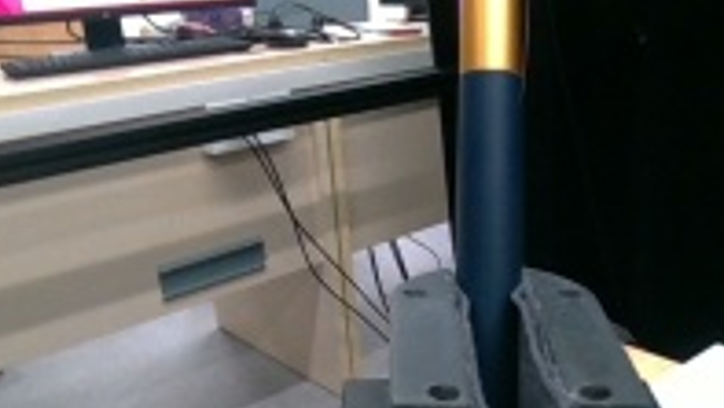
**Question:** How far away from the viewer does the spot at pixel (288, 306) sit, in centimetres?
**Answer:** The depth is 178cm.

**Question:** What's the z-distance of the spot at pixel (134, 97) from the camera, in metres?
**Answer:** It's roughly 1.08m from the lens.

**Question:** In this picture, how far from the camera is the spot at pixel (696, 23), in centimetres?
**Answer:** Close to 110cm.

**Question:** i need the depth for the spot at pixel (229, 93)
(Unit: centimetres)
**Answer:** It's about 110cm away.

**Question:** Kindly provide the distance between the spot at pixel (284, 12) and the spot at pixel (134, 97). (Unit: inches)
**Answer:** About 27in, straight-line.

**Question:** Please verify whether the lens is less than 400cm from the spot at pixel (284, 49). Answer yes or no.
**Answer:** yes

